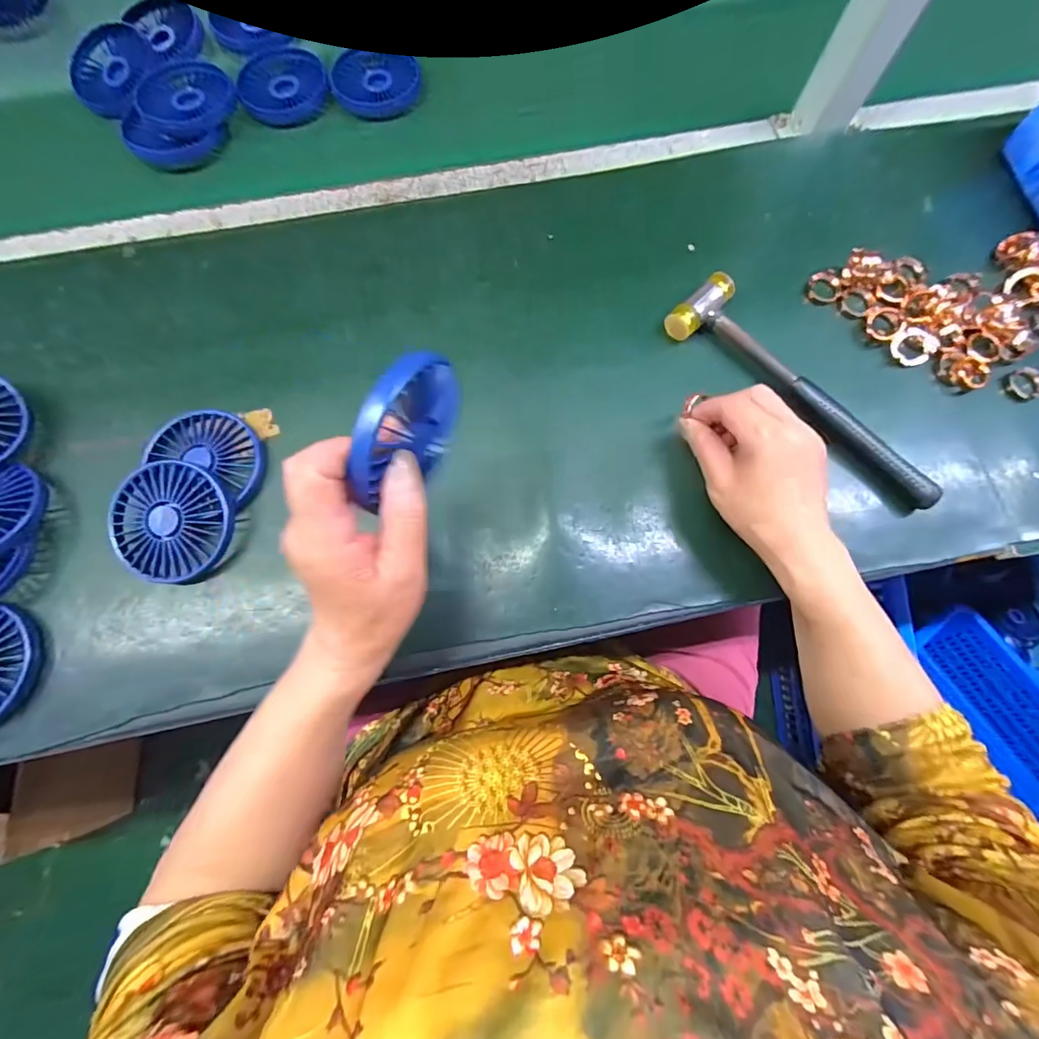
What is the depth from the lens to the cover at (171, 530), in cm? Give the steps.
Opposite edges: (107, 522), (235, 522)
Physical span parallel to the image plane: about 9.5 cm
Span in the image = 235 - 107 = 128 px
Focal length: about 470 px
Distance from the camera = focal length * physical span / span in the image = 470 * 9.5 / 128 = 34.9 cm
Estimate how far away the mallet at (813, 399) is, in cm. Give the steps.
Opposite edges: (696, 288), (917, 509)
Physical span parallel to the image plane: about 24.6 cm
Span in the image = sqrt((917 - 696)^2 + (509 - 288)^2) = 313 px
Distance from the camera = focal length * physical span / span in the image = 470 * 24.6 / 313 = 36.9 cm
